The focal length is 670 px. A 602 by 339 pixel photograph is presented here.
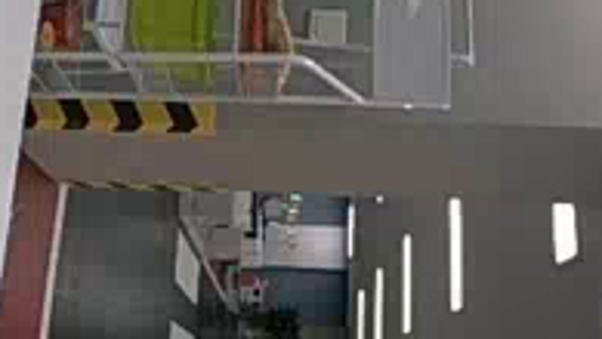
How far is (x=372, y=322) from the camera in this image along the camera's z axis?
1024.5 cm

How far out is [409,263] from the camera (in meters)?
8.037

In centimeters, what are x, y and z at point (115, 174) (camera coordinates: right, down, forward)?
(-78.9, 1.8, 277.0)

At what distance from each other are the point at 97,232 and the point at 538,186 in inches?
93.99

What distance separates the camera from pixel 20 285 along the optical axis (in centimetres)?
275.2

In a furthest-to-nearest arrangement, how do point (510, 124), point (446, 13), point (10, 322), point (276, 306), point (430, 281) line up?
point (276, 306) → point (430, 281) → point (10, 322) → point (510, 124) → point (446, 13)

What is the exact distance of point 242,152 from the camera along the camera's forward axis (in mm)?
2512

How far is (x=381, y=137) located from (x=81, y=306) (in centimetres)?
213.4

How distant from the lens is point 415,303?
7.840m

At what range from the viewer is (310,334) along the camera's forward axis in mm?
10985

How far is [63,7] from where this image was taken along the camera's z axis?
5.470ft

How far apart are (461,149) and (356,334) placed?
8760 mm

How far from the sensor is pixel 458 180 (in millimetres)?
2733

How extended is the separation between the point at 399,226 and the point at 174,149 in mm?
6662

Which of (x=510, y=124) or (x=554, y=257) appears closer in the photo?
(x=510, y=124)

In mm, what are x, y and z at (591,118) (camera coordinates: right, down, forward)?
(869, -150, 2260)

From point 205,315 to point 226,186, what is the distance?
224.15 inches

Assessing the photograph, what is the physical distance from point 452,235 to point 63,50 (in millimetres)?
5489

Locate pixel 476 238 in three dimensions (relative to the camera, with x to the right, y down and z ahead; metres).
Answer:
(1.422, 0.590, 5.903)

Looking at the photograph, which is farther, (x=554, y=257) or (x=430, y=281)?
(x=430, y=281)

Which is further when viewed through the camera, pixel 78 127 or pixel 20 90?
pixel 78 127

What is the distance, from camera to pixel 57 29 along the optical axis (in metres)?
1.654

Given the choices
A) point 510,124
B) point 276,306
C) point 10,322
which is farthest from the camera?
point 276,306
